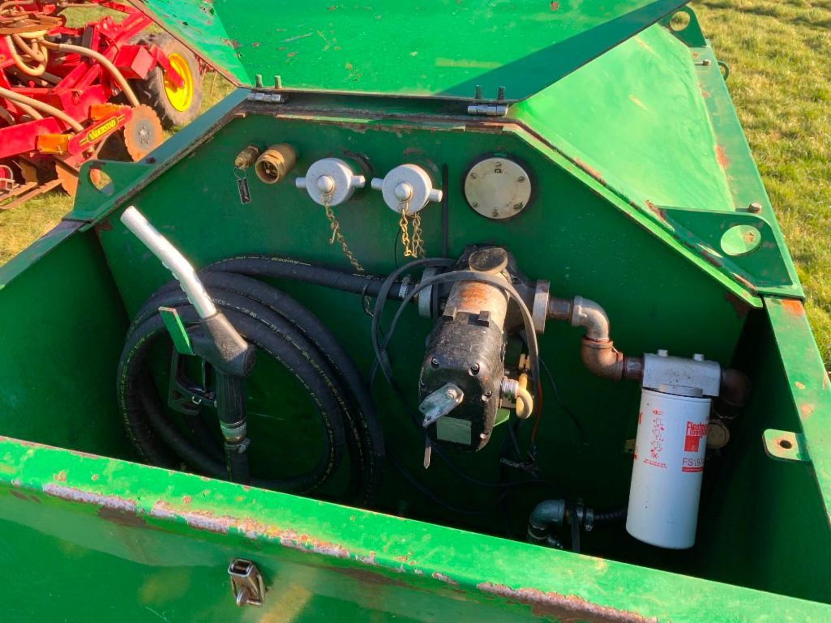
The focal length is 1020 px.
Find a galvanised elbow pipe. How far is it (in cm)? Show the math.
Pixel: (596, 339)
Edge pixels: (553, 297), (632, 380)
Apparent size = √((632 - 553)² + (380 - 297)²) = 115 px
Real size ≈ 15.2 cm
Distance = focal length × real size / apparent size = 1020 × 15.2 / 115 = 134.8 cm
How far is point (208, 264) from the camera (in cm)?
152.5
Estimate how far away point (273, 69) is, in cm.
138.5
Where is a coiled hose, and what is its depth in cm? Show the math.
Pixel: (277, 343)
Edge pixels: (130, 331), (374, 410)
Apparent size = √((374 - 130)² + (410 - 331)²) = 256 px
Real size ≈ 36.8 cm
Distance = focal length × real size / apparent size = 1020 × 36.8 / 256 = 146.6 cm
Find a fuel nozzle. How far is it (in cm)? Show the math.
Pixel: (208, 343)
Edge pixels: (131, 206), (249, 477)
Apparent size = √((249 - 131)² + (477 - 206)²) = 296 px
Real size ≈ 38.4 cm
Distance = focal length × real size / apparent size = 1020 × 38.4 / 296 = 132.3 cm
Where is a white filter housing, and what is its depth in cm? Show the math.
Pixel: (667, 469)
Edge pixels: (661, 546), (675, 396)
Apparent size = √((675 - 661)² + (546 - 396)²) = 151 px
Real size ≈ 19.6 cm
Distance = focal length × real size / apparent size = 1020 × 19.6 / 151 = 132.4 cm
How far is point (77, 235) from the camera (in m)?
1.529
